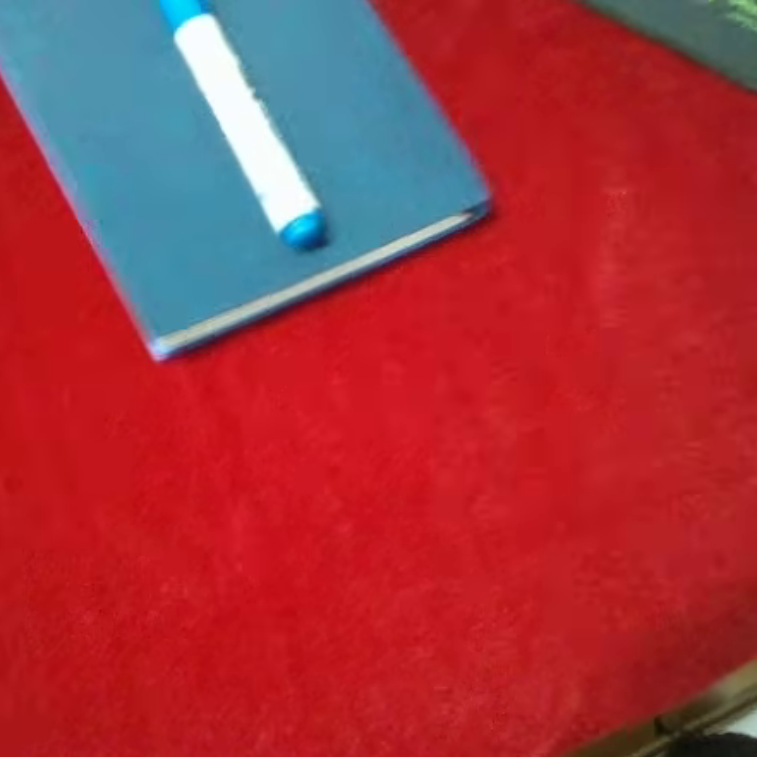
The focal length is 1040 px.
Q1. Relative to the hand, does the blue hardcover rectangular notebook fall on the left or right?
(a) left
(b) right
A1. a

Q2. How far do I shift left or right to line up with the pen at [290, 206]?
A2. 0.3 inches left.

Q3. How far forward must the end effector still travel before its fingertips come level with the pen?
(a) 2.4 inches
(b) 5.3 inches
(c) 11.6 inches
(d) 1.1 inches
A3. c

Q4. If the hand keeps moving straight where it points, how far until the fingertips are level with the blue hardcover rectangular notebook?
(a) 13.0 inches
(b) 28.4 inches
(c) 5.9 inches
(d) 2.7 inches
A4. a

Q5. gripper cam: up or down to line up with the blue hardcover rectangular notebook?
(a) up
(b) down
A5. a

